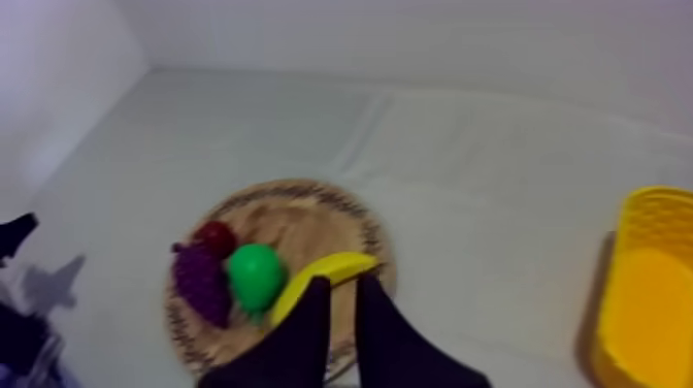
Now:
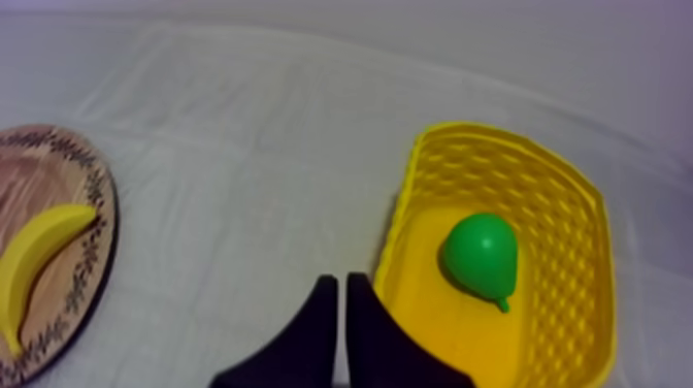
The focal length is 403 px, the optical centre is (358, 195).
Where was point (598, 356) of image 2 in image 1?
out of view
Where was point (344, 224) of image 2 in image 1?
[568, 264]
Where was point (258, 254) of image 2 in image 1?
[507, 288]
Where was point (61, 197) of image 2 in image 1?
[336, 242]
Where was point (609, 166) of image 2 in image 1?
out of view
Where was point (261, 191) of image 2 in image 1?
[506, 238]
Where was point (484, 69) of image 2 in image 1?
[663, 122]
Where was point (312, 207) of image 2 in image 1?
[545, 251]
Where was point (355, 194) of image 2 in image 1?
[575, 240]
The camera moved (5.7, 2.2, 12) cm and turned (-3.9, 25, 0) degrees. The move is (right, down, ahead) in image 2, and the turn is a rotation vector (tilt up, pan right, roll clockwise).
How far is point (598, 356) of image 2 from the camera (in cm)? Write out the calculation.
In image 1: out of view, so can't triangulate
Depth ≈ 23.3 cm
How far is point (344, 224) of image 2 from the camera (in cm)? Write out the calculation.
In image 1: (568, 264)
Lens distortion: too large to triangulate
Depth ≈ 36.0 cm
